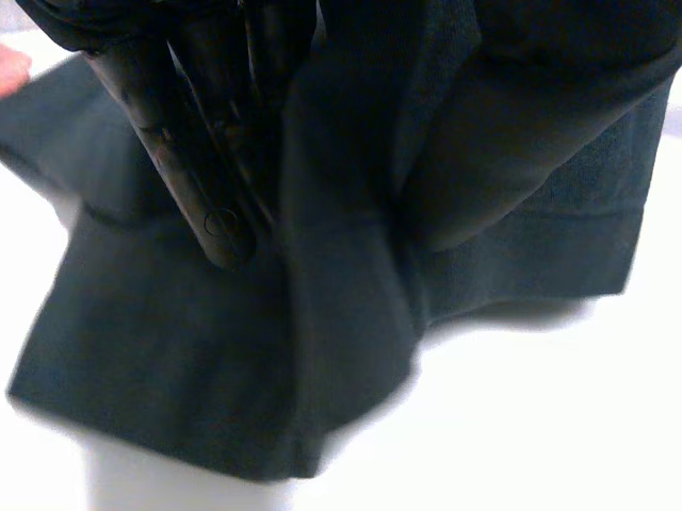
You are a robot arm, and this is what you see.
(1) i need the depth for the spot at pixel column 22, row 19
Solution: 59.1 centimetres.
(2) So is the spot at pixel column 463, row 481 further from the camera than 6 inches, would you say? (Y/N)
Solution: Y.
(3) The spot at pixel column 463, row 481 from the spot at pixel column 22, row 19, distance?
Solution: 78.5 centimetres.
